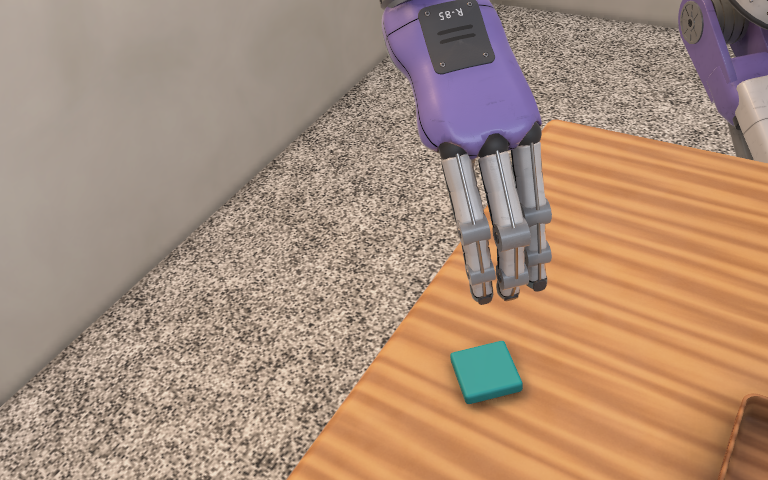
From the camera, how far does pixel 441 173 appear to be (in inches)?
77.83

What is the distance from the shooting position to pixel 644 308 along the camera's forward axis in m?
0.62

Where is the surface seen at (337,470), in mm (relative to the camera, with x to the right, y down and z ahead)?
(-35, 175, 540)

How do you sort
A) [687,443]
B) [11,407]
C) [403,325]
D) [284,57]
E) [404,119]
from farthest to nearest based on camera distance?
[404,119] → [284,57] → [11,407] → [403,325] → [687,443]

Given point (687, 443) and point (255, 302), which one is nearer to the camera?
point (687, 443)

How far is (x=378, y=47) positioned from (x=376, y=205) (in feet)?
2.58

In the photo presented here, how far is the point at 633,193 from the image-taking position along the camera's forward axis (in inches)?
28.84

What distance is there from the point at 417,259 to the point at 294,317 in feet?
1.08

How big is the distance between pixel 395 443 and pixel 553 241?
0.26 meters

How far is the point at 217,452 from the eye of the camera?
1401 millimetres

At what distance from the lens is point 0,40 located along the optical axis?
132.7cm

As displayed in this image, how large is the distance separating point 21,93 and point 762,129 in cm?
131.4

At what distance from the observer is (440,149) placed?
0.38m

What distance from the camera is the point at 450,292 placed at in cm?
66.1

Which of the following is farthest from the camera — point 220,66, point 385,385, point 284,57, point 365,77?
point 365,77

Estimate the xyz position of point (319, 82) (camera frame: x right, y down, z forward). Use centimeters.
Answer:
(-20.1, -49.1, 221.6)

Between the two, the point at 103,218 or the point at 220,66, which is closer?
the point at 103,218

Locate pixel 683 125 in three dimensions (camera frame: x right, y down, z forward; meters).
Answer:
(0.846, -0.323, 2.007)

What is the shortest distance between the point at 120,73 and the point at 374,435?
4.202ft

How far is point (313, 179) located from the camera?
2.03 meters

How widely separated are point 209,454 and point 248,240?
2.057ft

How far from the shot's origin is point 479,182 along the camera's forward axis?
1.93 meters

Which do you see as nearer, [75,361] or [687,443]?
[687,443]
